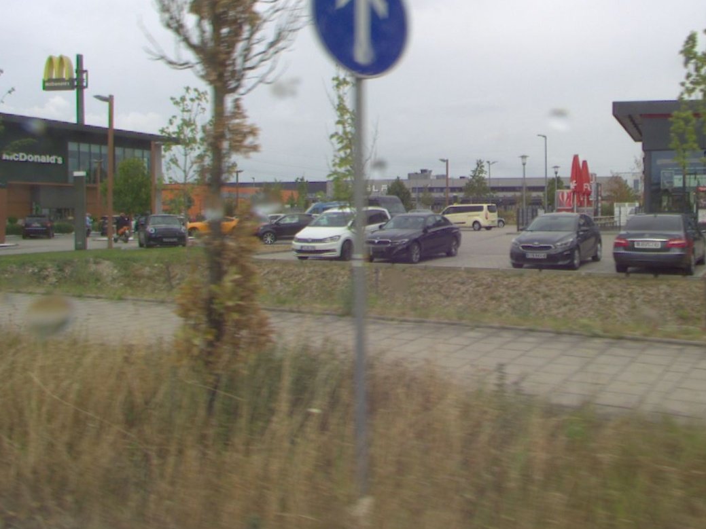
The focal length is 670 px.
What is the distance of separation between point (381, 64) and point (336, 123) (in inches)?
413

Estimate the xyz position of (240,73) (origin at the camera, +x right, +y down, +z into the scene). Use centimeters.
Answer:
(-70, -118, 435)

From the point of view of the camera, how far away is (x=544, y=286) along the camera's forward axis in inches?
607

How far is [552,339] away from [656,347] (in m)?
1.13

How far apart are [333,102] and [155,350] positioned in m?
8.29

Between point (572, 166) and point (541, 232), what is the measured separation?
21163 millimetres

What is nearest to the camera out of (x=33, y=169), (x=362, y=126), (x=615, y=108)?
(x=362, y=126)

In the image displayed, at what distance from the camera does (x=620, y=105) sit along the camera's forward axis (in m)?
32.5

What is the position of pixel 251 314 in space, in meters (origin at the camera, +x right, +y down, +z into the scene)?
(-0.63, 0.30, 4.41)

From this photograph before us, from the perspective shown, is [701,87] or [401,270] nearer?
[701,87]

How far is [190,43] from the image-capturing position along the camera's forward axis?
4.34m

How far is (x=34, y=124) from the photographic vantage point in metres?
60.1

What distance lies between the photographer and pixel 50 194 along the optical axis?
62.3 metres

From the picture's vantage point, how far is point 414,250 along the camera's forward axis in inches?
779

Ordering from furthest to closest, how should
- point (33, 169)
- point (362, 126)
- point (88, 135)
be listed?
point (88, 135) → point (33, 169) → point (362, 126)

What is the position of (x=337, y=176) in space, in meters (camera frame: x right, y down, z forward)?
(-0.28, -1.67, 13.29)

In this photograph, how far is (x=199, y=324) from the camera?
4243 millimetres

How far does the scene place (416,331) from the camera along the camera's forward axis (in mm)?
8186

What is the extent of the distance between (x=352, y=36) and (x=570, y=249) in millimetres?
14598

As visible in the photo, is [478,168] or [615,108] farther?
[478,168]

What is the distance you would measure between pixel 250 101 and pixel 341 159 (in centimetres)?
910

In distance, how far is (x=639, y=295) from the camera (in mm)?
14057

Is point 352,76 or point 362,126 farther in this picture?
point 362,126
